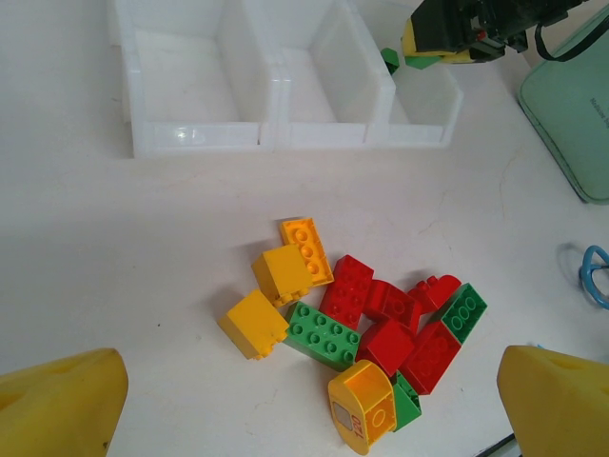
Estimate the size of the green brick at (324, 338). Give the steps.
Physical span: about 6.3 cm
Edge pixels: (287, 319), (355, 355)
Span in pixels = sqrt((355 - 287)^2 + (355 - 319)^2) = 77 px
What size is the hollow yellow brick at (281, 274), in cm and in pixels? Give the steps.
Physical span: about 4.5 cm
Edge pixels: (270, 251), (295, 300)
Span in pixels = sqrt((295 - 270)^2 + (300 - 251)^2) = 55 px
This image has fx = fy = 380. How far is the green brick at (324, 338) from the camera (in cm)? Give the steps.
Depth = focal length * physical span / span in pixels = 380 * 6.3 / 77 = 31.1 cm
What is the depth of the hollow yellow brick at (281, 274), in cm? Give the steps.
Depth = focal length * physical span / span in pixels = 380 * 4.5 / 55 = 31.1 cm
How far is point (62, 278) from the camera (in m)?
0.259
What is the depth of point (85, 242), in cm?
27.5
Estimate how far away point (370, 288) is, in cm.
34.4
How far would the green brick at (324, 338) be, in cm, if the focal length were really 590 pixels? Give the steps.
Depth = focal length * physical span / span in pixels = 590 * 6.3 / 77 = 48.3 cm
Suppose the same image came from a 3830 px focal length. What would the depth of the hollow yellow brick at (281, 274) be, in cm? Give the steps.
Depth = focal length * physical span / span in pixels = 3830 * 4.5 / 55 = 313.4 cm
